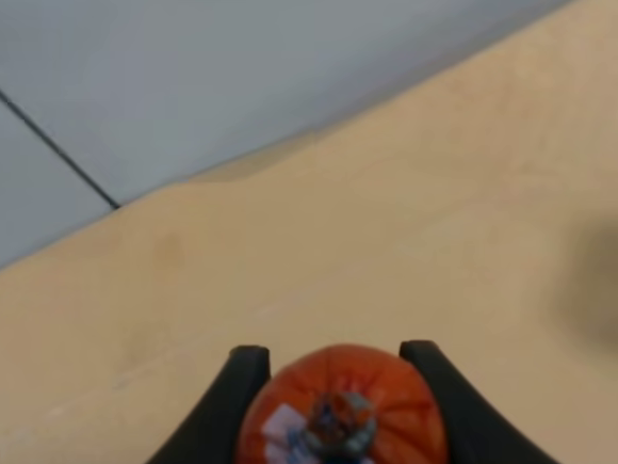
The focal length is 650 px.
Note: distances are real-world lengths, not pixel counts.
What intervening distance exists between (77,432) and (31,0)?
0.21m

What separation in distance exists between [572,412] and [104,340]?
24.2 centimetres

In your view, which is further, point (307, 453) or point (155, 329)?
point (155, 329)

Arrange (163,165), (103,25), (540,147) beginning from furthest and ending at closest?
(163,165) → (540,147) → (103,25)

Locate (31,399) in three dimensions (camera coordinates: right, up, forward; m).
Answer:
(-0.151, -0.091, 0.357)

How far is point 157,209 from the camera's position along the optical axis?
0.40 m

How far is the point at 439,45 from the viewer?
1.373 ft

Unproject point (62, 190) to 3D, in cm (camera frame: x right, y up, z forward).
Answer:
(-14.6, 2.5, 39.1)

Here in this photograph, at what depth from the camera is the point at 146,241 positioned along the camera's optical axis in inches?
15.41

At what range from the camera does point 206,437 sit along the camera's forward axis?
0.09m

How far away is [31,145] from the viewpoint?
358 mm

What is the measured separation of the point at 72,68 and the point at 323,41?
13.9cm

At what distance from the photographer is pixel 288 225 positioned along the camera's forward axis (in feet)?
1.21

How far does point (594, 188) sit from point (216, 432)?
291mm

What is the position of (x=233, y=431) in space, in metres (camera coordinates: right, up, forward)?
(-0.010, -0.027, 0.087)

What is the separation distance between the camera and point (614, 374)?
28.4 centimetres

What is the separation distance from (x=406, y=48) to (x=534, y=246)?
15.9 cm

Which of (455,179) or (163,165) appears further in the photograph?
(163,165)

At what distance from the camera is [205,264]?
371mm

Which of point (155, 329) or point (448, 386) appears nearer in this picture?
point (448, 386)

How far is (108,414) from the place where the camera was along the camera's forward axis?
1.115 ft

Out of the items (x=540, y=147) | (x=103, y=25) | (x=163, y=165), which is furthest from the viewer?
(x=163, y=165)

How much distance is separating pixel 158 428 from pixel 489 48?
28.5 cm
